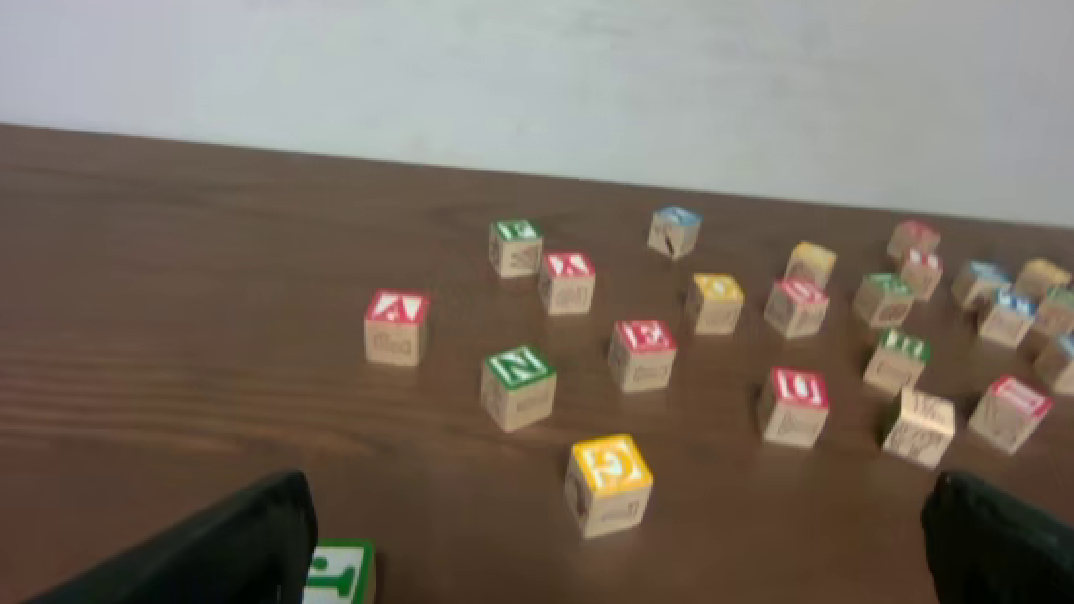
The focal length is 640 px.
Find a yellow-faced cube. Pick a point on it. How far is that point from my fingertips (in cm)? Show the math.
Where the fingertips would meet: at (608, 504), depth ≈ 9.5 cm
Yellow-faced cube: at (607, 472), depth ≈ 28.5 cm
Forward = object depth - fingertip depth = 28.5 - 9.5 = 19.0 cm
Right of the fingertips ≈ -0.3 cm
Down from the fingertips ≈ 5.3 cm
Total distance = sqrt(forward^2 + right^2 + down^2) = sqrt(19.0^2 + (-0.3)^2 + 5.3^2) = 19.7 cm
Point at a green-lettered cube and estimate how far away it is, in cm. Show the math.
Pixel: (517, 378)
Edge pixels: (506, 350), (531, 424)
Size in the image = sqrt((531 - 506)^2 + (424 - 350)^2) = 78 px
True size ≈ 4.2 cm
Depth = focal length * true size / size in the image = 640 * 4.2 / 78 = 34.5 cm
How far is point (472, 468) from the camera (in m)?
0.31
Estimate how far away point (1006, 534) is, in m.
0.07
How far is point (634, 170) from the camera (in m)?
0.63
